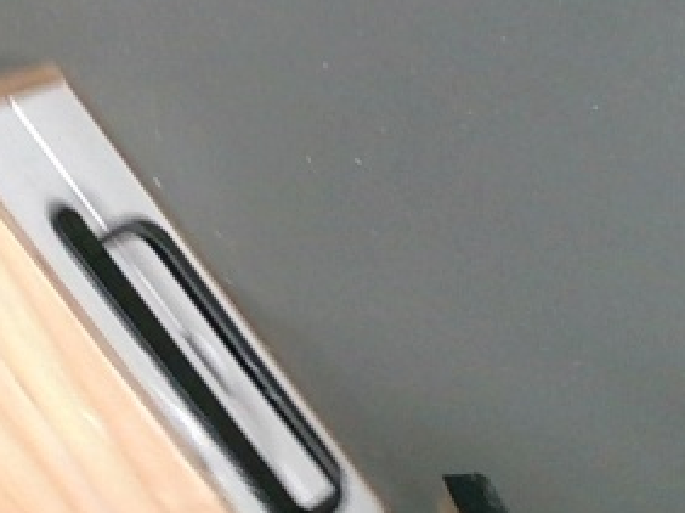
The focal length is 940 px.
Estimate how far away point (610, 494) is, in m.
0.58
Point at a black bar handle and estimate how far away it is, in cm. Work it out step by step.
Location: (91, 251)
Endpoints: (183, 394), (248, 344)
Apparent span = √((248 - 183)² + (394 - 344)²) = 82 px
Physical span ≈ 3.6 cm
Distance = focal length × physical span / apparent span = 940 × 3.6 / 82 = 41.3 cm
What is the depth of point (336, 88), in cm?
55.0
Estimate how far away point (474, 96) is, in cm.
54.5
